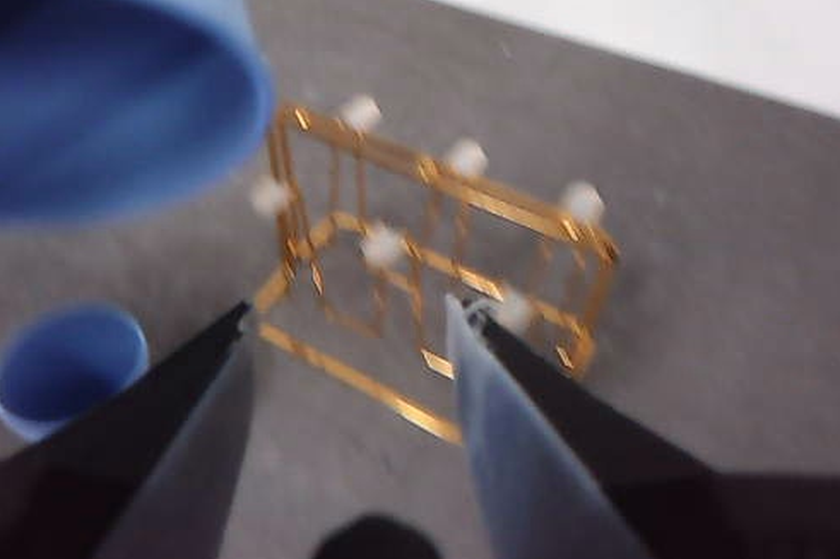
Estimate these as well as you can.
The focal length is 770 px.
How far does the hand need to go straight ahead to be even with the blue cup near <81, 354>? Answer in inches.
The blue cup near <81, 354> is 11.4 in ahead.
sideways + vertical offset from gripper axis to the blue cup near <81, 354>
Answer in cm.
Shift 17.5 cm to the left and 20.6 cm down.
